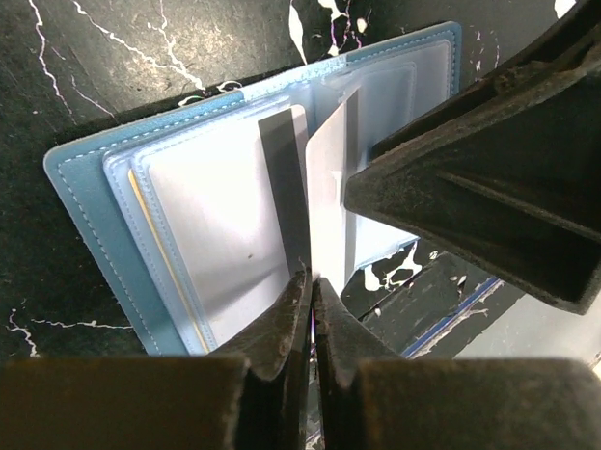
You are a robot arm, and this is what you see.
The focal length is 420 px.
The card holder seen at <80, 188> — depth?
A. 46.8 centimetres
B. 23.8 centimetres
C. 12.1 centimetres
C

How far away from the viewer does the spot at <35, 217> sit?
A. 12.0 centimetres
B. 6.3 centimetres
A

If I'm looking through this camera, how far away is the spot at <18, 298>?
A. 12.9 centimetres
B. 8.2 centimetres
A

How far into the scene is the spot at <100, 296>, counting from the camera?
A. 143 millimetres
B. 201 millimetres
A

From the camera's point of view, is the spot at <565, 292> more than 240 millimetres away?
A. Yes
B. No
B

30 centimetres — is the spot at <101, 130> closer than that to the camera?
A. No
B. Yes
B

